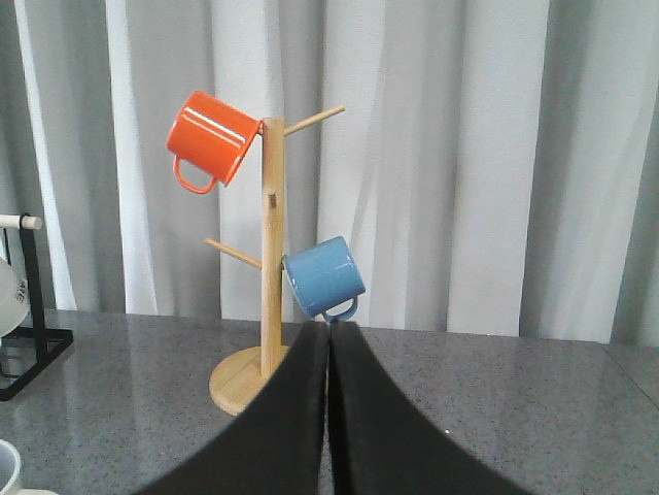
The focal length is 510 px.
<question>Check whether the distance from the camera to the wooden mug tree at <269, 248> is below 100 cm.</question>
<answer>yes</answer>
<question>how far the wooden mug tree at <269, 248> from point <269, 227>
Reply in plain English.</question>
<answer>Close to 2.2 cm.</answer>
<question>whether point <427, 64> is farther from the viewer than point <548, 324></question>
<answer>no</answer>
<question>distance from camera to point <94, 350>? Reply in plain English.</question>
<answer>It's roughly 62.1 cm from the lens.</answer>
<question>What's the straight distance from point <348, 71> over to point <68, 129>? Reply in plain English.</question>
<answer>I get 36.1 cm.</answer>
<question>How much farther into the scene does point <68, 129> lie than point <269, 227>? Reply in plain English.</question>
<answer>Looks like 13.9 cm.</answer>
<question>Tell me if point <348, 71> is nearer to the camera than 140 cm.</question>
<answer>yes</answer>
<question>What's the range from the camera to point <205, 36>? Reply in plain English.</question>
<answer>The camera is 63.4 cm from point <205, 36>.</answer>
